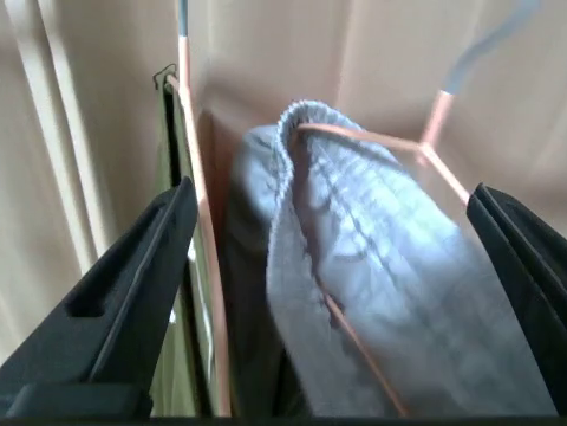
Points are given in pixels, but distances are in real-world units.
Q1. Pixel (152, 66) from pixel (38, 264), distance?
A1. Approx. 0.472 meters

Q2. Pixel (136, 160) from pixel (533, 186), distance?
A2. Approx. 0.442 meters

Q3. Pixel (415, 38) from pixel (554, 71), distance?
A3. Approx. 0.124 meters

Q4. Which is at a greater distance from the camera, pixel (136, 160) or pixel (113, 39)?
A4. Pixel (136, 160)

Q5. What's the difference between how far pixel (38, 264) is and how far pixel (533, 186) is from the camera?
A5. Approx. 0.340 meters

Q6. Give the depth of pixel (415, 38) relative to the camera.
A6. Approx. 0.321 meters

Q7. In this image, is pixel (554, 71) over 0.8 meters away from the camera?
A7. No

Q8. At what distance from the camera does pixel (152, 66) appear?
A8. Approx. 0.436 meters

